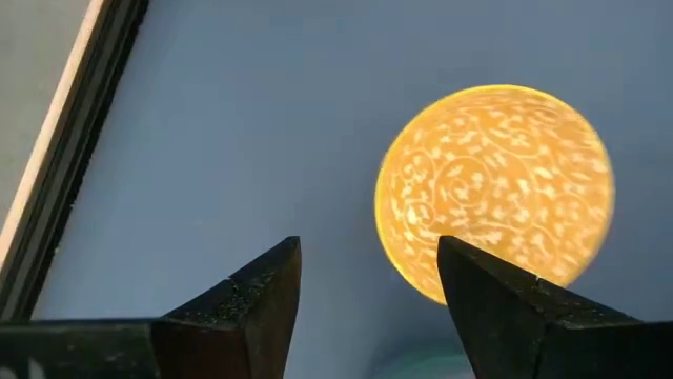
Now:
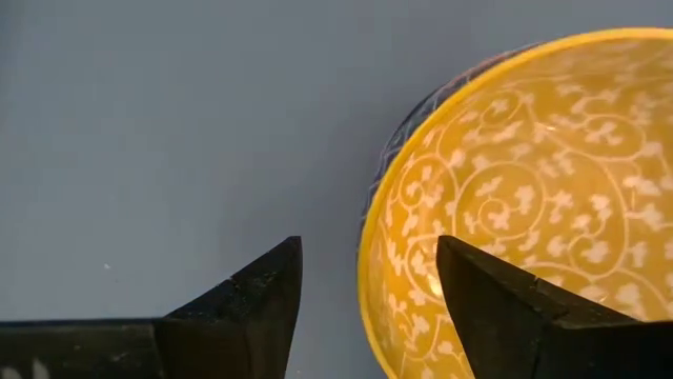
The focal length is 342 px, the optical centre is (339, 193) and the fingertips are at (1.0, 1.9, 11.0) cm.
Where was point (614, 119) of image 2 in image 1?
[523, 132]
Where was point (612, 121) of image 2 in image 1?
[523, 133]
